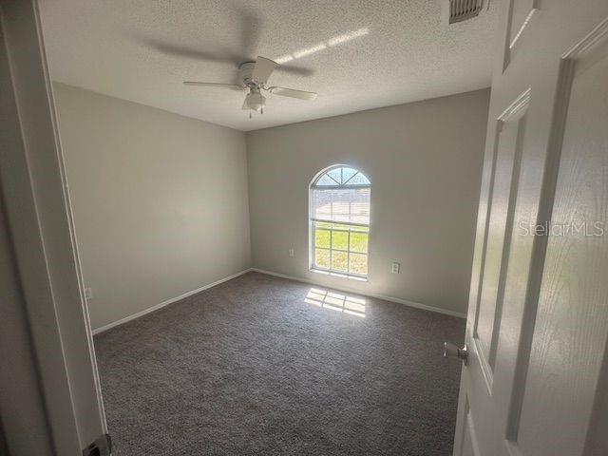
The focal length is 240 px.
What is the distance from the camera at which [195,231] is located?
348 centimetres

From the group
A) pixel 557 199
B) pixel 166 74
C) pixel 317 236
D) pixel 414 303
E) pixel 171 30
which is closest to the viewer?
pixel 557 199

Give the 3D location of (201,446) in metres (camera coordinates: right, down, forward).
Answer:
(-0.61, 1.30, 1.44)

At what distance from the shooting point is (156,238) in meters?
3.04

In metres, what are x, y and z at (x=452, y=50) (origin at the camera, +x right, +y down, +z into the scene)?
(1.07, -1.27, 1.73)

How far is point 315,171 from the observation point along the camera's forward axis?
3533 millimetres

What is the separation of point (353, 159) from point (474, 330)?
2.71 meters

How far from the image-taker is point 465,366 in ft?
2.97

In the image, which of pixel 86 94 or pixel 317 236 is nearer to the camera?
pixel 86 94

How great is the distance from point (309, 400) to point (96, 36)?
9.17 feet

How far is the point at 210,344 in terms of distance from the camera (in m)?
2.36

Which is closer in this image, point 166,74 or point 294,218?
point 166,74

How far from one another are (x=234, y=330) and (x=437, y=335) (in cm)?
212

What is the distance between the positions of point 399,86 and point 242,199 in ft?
9.34

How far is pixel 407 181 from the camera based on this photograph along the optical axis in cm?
294

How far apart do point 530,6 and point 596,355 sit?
26.6 inches

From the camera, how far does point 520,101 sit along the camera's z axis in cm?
56

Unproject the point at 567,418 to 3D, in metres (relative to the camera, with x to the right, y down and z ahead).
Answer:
(0.35, 0.26, 0.32)

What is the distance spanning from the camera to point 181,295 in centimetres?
338

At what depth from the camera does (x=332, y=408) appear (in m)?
1.68

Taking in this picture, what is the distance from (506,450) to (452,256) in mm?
2630

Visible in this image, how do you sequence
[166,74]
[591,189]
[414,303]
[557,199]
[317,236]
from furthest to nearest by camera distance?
[317,236]
[414,303]
[166,74]
[557,199]
[591,189]

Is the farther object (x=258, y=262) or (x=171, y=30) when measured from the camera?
(x=258, y=262)
